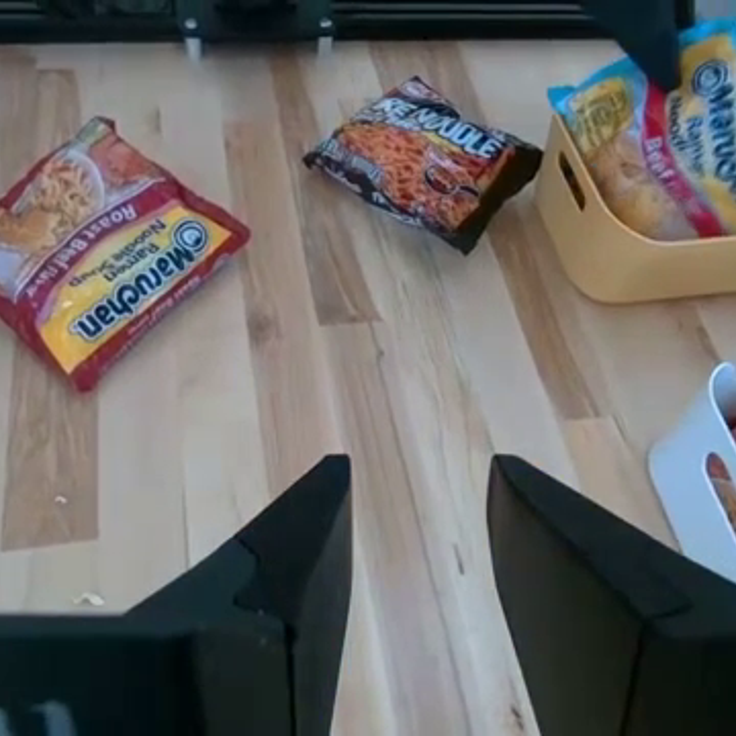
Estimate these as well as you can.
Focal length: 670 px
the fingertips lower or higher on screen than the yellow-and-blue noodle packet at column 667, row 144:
lower
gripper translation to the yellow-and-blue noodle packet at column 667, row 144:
right: 170 mm, up: 45 mm, forward: 312 mm
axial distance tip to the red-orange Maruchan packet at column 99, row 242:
287 mm
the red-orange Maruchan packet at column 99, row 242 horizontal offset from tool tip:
left: 160 mm
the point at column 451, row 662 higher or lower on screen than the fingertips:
lower
